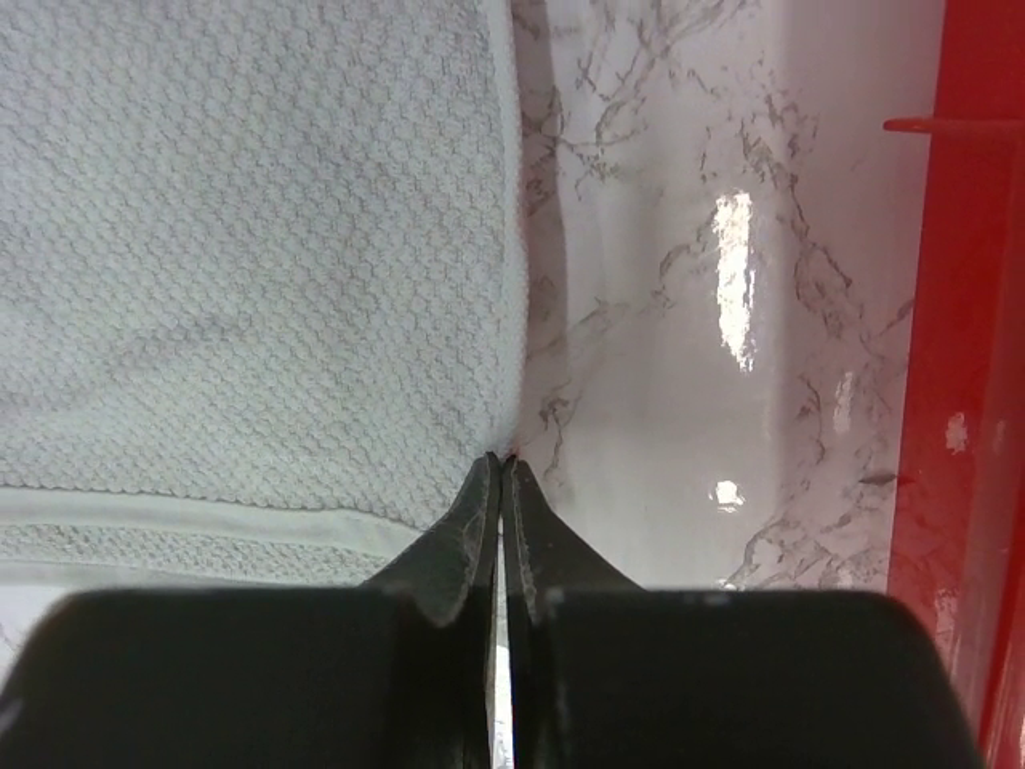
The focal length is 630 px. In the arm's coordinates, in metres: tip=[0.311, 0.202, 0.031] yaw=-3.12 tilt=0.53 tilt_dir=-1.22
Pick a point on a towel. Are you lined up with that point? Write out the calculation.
Towel: pixel (265, 265)
Where the gripper would land: (511, 449)
Error right in the image ≈ -0.060 m
Error up in the image ≈ 0.047 m
Image right, in the arm's axes = (cos(yaw), sin(yaw)) = (cos(-3.12), sin(-3.12)) = (-1.000, -0.022)
Image up, in the arm's axes = (-sin(yaw), cos(yaw)) = (0.022, -1.000)
Move = error right × image right + error up × image up = -0.060 × (-1.000, -0.022) + 0.047 × (0.022, -1.000) = (0.061, -0.046) m
New position = tip + move = (0.311, 0.202) + (0.061, -0.046) = (0.372, 0.156) m
Distance to move = √(0.061² + (-0.046)²) = 0.076 m
Lined up (within 0.02 m)? 0.076 ≥ 0.02, so no
